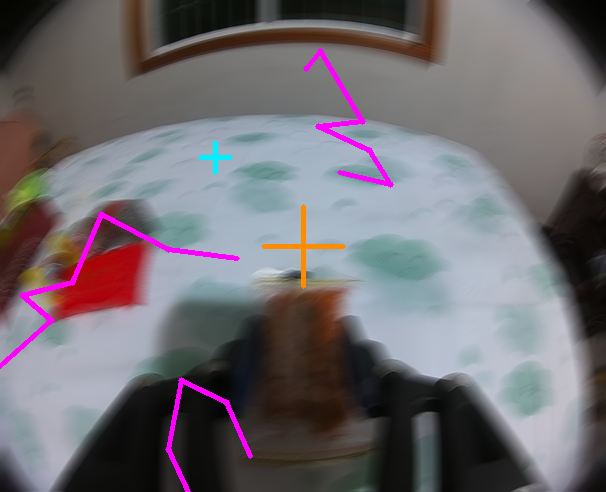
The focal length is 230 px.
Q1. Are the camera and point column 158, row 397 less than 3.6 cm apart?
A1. No

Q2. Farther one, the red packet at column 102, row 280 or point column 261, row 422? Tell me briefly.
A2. Looks like the red packet at column 102, row 280.

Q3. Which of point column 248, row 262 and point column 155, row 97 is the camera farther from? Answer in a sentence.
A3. It's point column 155, row 97.

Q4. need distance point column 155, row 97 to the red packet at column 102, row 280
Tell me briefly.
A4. About 132.7 cm.

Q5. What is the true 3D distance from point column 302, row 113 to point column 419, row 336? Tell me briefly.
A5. ~109.3 cm

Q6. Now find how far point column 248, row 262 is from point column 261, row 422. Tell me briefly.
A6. Estimated: 10.7 cm.

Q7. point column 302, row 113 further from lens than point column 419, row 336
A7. Yes

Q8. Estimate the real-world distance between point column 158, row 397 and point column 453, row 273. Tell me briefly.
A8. approx 19.9 cm

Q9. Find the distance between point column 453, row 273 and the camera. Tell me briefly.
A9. Somewhere near 15.5 cm.

